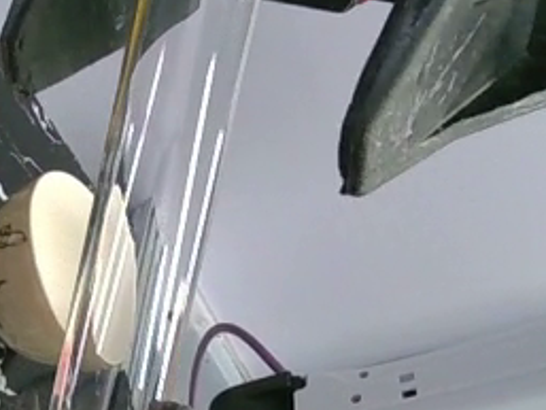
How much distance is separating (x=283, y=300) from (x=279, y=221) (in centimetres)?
9.7

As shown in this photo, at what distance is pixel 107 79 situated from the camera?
2.236 feet

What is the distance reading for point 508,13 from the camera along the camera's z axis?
17.0 cm

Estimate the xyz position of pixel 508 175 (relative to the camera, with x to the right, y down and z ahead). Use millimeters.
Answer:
(199, -22, 772)

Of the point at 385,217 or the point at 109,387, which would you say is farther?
the point at 385,217

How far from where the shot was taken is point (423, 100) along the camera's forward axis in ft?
0.474

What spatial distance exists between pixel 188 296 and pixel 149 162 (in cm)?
2.4

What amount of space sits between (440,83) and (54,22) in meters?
0.073

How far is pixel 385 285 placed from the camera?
0.843 m

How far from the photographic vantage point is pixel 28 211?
43.8 centimetres

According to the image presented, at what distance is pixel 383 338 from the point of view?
88.5 centimetres

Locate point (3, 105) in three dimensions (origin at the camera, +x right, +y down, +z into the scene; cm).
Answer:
(-19.1, -7.2, 58.0)

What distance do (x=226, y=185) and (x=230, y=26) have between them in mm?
636

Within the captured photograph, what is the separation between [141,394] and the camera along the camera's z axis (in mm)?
136

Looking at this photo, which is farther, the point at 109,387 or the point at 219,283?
the point at 219,283

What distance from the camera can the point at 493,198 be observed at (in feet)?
2.580

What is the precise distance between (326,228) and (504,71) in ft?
2.060

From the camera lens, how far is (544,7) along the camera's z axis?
0.600 feet

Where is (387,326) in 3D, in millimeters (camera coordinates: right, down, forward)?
(115, 125, 875)

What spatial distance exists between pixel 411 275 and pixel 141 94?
2.359 ft
